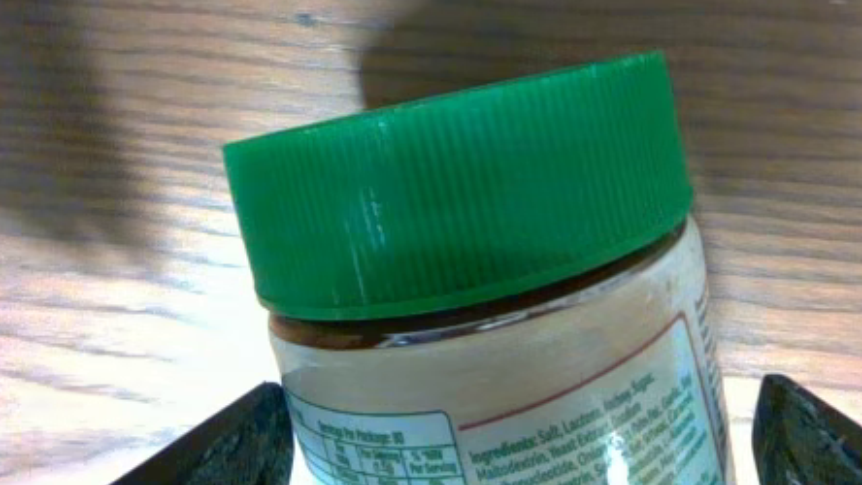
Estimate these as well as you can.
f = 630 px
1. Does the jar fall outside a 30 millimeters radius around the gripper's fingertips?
Yes.
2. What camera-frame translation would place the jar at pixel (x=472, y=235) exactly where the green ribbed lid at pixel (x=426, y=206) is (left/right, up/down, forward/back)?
Left 5 millimeters, up 3 millimeters, forward 0 millimeters.
